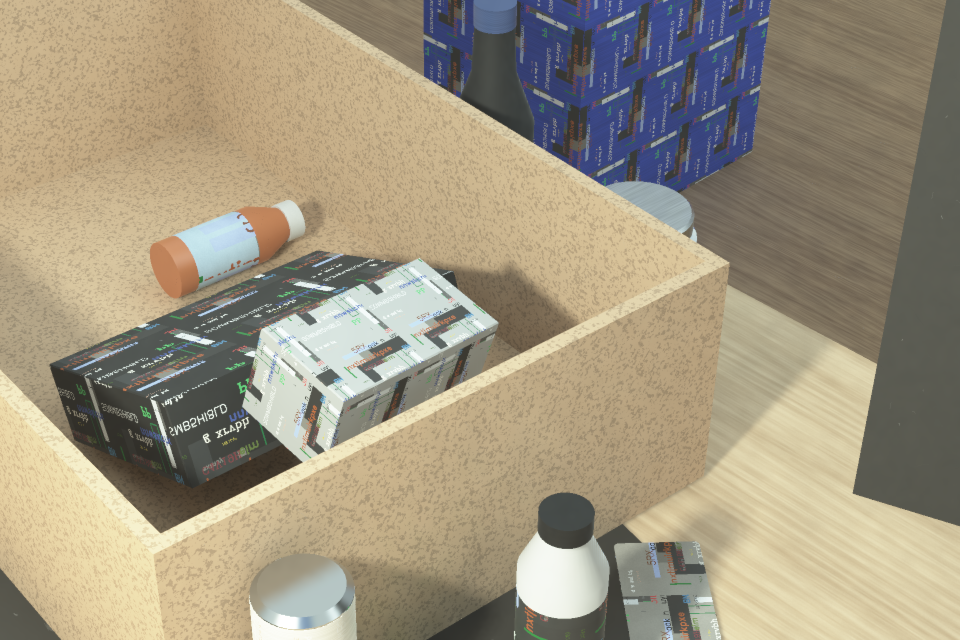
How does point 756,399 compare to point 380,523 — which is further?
point 756,399

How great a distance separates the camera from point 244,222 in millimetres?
1300

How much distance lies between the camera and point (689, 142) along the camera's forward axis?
259.9 centimetres

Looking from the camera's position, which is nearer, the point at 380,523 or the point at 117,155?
the point at 380,523

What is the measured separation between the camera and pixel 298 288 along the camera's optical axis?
117.1 cm

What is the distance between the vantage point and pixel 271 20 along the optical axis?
1.346 m

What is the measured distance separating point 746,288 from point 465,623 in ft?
4.853

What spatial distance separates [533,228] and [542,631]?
0.329 metres

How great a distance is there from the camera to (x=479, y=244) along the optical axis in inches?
48.60

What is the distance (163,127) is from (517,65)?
1018 mm

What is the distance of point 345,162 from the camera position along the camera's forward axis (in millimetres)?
1339

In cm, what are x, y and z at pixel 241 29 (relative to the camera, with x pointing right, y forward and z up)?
(-19.1, 138.9, 23.2)

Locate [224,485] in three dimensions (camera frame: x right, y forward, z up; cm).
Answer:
(-16.6, 112.7, -10.7)

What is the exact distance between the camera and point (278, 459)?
1148 millimetres

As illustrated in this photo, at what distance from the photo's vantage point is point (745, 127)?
269.6 cm

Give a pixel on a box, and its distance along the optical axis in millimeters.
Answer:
(365, 358), 977 millimeters

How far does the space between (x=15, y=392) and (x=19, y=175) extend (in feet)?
1.660

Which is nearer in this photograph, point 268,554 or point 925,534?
point 268,554
